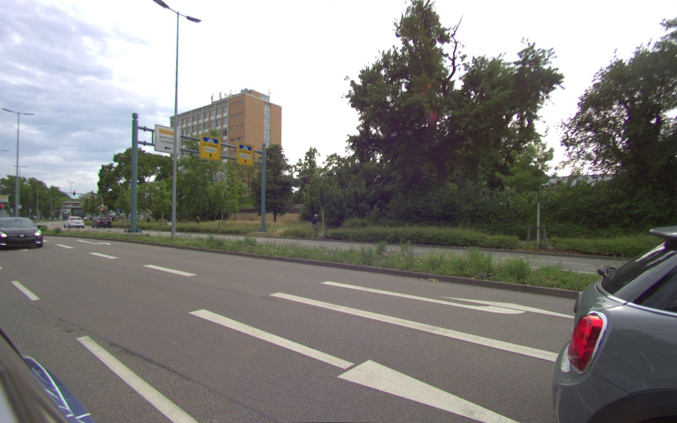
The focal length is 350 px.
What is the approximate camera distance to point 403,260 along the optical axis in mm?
9435

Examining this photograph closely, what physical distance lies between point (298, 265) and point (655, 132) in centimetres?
2163

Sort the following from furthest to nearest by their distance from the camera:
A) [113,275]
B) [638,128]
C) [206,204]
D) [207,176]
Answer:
[207,176]
[206,204]
[638,128]
[113,275]

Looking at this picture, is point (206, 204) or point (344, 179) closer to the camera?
point (344, 179)

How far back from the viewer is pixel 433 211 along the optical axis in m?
27.2

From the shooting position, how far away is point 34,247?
686 inches

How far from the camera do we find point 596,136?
21.5m

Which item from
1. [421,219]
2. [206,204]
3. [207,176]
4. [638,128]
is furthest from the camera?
[207,176]

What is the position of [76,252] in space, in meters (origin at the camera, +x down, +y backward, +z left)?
(1.77, -15.19, 11.09)

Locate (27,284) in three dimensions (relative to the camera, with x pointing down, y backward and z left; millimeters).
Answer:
(1619, -7910, 6879)

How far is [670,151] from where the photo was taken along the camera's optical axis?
58.2ft

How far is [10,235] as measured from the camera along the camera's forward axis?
16.4 metres

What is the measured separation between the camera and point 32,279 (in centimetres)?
863

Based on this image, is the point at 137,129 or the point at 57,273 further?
the point at 137,129

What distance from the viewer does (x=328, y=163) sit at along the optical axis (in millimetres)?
47774

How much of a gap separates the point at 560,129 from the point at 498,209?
19.9 ft

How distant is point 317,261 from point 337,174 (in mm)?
29599

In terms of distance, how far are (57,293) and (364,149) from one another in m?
26.1

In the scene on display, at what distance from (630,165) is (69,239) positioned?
33.9 metres

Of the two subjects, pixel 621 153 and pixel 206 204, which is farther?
pixel 206 204

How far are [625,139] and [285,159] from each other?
3676cm

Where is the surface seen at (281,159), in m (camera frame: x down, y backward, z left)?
(-6.77, -47.99, 7.10)

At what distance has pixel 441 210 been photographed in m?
25.9
